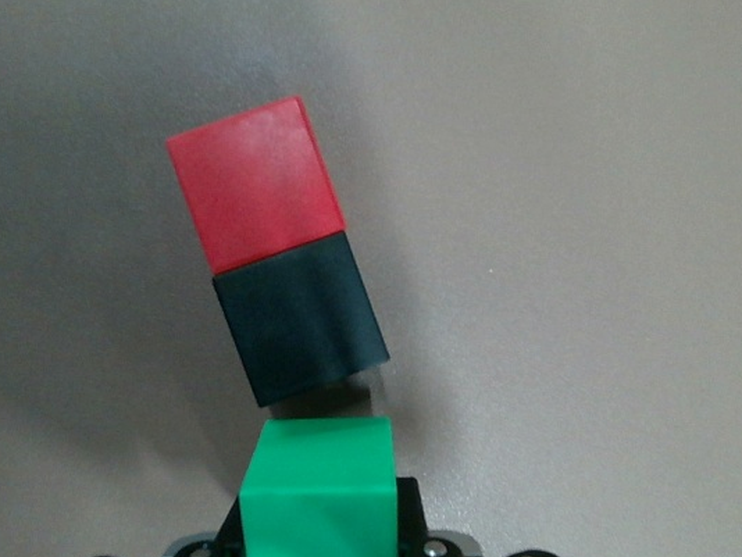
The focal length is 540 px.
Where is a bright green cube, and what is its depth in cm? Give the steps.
Position in the image: (317, 495)
Endpoints: (242, 520), (397, 516)
Span in the image = sqrt((397 - 242)^2 + (520 - 516)^2) = 155 px
Actual span: about 3.4 cm
Distance from the camera = focal length * actual span / span in the image = 540 * 3.4 / 155 = 11.8 cm
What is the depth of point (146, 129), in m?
0.161
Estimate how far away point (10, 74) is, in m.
0.157
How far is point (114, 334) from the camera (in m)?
0.162
